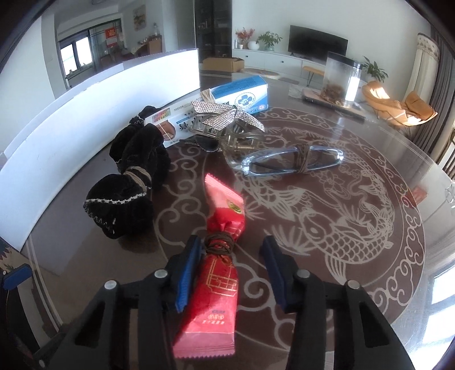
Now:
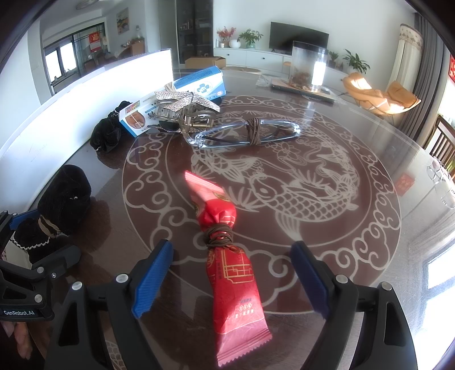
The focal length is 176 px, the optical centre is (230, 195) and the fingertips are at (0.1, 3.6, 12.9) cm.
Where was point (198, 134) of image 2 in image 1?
[245, 159]
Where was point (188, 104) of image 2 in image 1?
[232, 121]
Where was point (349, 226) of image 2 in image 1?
[385, 265]
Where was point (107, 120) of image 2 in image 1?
[131, 128]
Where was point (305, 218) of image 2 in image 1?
[350, 260]
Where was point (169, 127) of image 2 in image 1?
[206, 145]
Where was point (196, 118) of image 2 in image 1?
[242, 140]
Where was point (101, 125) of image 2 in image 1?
[125, 134]
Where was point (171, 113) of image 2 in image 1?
[208, 128]
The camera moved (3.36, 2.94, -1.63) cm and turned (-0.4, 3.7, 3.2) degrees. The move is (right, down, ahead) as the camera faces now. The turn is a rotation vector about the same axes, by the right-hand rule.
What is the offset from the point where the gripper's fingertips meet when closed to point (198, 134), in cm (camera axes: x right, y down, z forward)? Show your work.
Same point in image 1: (245, 159)
Lens distortion: small
Without the rotation = (245, 159) rotated by (0.4, -3.7, -3.2) degrees = (232, 157)
Disparity in x = 232 - 198 = 34 px
Pixels from centre = 232 - 230 = 2 px
Depth = (focal length * move right - pixels from centre * move ahead) / disparity = (176 * 3.36 - 2 * (-1.63)) / 34 = (591.36 - (-3.26)) / 34 = 594.62 / 34 = 17.5 cm
Right of the camera: about -3.4 cm
Down from the camera: about -6.4 cm
Offset = (right, down, depth) - fingertips = (-3.4, -6.4, 17.5) - (0.1, 3.6, 12.9) = (-3.5, -10.0, 4.6) cm
Is that point where the fingertips would close? no
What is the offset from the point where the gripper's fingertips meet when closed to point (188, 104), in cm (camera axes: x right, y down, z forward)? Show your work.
Same point in image 1: (232, 121)
Lens distortion: too large to triangulate
Depth by eye: about 16.7 cm
Right of the camera: about -4.6 cm
Down from the camera: about -9.8 cm
Offset = (right, down, depth) - fingertips = (-4.6, -9.8, 16.7) - (0.1, 3.6, 12.9) = (-4.7, -13.4, 3.8) cm
Is that point where the fingertips would close? no
